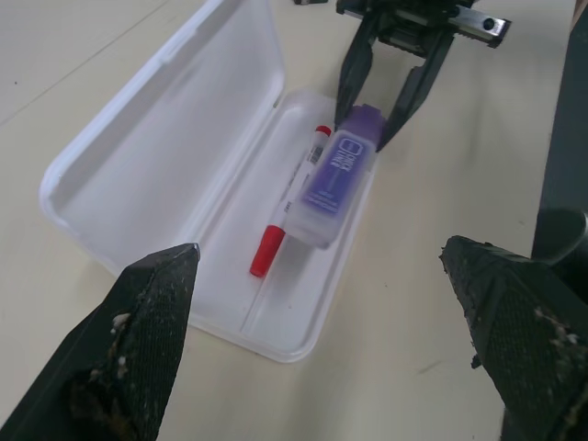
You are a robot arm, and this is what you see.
In this image, which is closer: pixel 239,259 or pixel 117,318?
pixel 117,318
In this image, which is closer: pixel 492,348 or pixel 295,333?
pixel 492,348
In this image, which is closer: pixel 506,292 or pixel 297,186?
pixel 506,292
How far into the scene is pixel 182,277, counting from the camera? (Unit: m) A rough figure will do. Just the number.
0.09
How far is pixel 297,186 located from pixel 182,277? (Unit: m) A rough figure will do. Just the number.
0.16
Report the point-to-point distance between pixel 506,292 and pixel 239,259. (Unit: m) A rough figure will do. Just the number.
0.17
How far would I have to move to get from pixel 295,333 to pixel 117,318 in a straight line? (Unit: m) A rough figure will do. Just the number.
0.16
